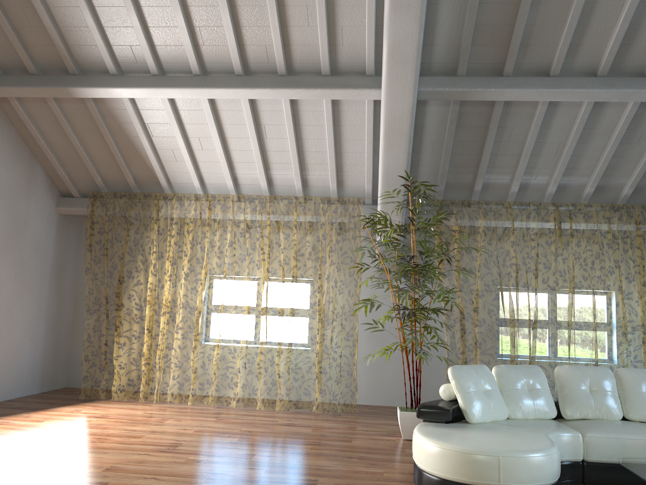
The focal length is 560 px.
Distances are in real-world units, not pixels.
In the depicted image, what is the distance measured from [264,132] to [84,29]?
2022 mm

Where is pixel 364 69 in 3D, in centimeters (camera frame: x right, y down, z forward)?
(41, -167, 541)

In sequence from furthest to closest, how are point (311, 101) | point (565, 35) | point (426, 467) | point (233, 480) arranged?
point (311, 101) > point (565, 35) > point (233, 480) > point (426, 467)

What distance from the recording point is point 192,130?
247 inches

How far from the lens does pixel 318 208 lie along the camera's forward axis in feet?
46.5

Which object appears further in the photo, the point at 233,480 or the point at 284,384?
the point at 284,384

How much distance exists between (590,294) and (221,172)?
832cm

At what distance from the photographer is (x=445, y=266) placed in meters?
12.7

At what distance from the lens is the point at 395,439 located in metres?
5.23

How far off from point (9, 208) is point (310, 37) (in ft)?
13.1

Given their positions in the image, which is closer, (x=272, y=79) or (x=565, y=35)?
(x=565, y=35)

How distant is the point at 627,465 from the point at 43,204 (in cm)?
675

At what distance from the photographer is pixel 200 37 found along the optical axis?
5247 mm

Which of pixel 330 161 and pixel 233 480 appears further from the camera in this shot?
pixel 330 161

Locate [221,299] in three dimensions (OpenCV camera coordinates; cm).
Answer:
(-403, 225, 2226)

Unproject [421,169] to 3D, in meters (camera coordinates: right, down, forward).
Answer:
(1.14, -0.85, 6.51)

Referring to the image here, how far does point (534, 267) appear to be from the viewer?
1173 centimetres

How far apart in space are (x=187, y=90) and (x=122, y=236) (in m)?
12.2

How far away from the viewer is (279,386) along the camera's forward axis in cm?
1838

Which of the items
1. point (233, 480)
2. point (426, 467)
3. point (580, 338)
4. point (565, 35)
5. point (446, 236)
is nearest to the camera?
point (426, 467)

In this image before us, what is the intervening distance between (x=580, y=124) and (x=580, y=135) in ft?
0.57

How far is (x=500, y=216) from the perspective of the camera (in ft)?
39.7

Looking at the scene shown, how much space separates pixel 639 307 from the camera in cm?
1099
